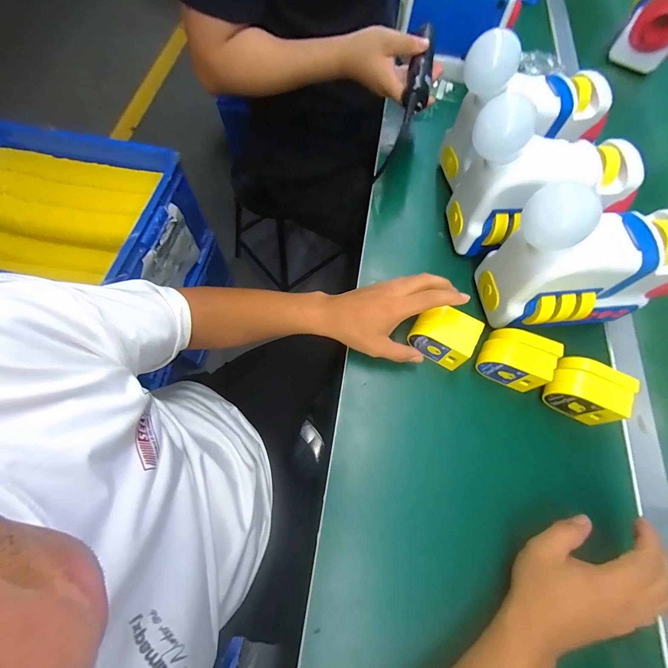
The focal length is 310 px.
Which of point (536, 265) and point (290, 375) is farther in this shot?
point (290, 375)

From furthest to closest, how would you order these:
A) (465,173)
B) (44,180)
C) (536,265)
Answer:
(44,180) → (465,173) → (536,265)

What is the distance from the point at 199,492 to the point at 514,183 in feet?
1.605

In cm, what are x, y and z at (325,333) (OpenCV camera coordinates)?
(-1.0, 0.0, 38.0)

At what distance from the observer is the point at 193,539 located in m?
0.307

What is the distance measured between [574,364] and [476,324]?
124 millimetres

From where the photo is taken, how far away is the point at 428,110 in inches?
22.58

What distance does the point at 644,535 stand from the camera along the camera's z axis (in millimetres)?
273

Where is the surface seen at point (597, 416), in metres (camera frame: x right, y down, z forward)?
(0.307, 0.096, 0.364)

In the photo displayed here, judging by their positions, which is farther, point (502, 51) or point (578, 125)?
point (578, 125)

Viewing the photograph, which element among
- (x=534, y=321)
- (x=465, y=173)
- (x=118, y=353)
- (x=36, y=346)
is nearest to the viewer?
(x=36, y=346)

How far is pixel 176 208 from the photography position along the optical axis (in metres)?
0.783

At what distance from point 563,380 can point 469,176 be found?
284 mm

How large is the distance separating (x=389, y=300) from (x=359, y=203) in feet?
1.553

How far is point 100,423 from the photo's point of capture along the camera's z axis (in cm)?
23.1

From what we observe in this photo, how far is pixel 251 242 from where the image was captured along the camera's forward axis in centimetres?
120.8

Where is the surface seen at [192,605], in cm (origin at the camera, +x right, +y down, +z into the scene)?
(-12.0, 23.1, 26.6)

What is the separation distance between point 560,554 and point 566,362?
0.203 m

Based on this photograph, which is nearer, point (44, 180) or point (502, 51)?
point (502, 51)

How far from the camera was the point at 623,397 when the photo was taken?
0.341 metres

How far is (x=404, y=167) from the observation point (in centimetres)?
54.7

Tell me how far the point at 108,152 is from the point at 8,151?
0.850 ft

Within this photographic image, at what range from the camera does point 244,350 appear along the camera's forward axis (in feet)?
2.182
